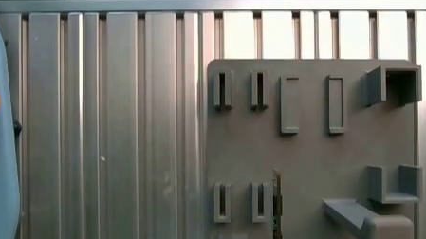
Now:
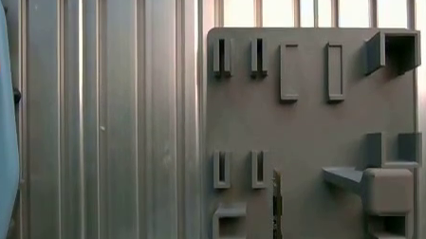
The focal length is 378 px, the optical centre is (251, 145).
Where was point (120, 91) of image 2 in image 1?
[121, 122]
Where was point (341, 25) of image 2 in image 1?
[341, 55]
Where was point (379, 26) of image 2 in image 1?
[379, 56]
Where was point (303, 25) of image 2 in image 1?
[303, 55]
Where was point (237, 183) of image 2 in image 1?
[238, 215]
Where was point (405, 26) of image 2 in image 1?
[406, 56]
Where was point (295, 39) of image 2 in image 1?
[296, 71]
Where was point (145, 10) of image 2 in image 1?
[145, 41]
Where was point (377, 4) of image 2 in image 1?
[377, 34]
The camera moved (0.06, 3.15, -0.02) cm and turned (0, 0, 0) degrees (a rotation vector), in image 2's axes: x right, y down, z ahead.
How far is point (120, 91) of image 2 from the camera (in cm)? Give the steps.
Same point in image 1: (121, 122)
Lens distortion: small
With the camera's turn undone = (121, 122) rotated by (0, 0, 0) degrees = (121, 122)
Parallax in y = 122 − 91 = 31 px
Pixels from centre = 122 − 145 = -23 px
Depth = (focal length × move down − pixels from centre × move ahead) / parallax = (378 × 3.15 − (-23) × (-0.02)) / 31 = (1190.7 − 0.46) / 31 = 1190.24 / 31 = 38.4 cm
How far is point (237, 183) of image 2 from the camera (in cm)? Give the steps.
Same point in image 1: (238, 215)
Lens distortion: small
With the camera's turn undone = (238, 215) rotated by (0, 0, 0) degrees = (238, 215)
Parallax in y = 215 − 183 = 32 px
Pixels from centre = 215 − 145 = 70 px
Depth = (focal length × move down − pixels from centre × move ahead) / parallax = (378 × 3.15 − 70 × (-0.02)) / 32 = (1190.7 − (-1.4)) / 32 = 1192.1 / 32 = 37.3 cm
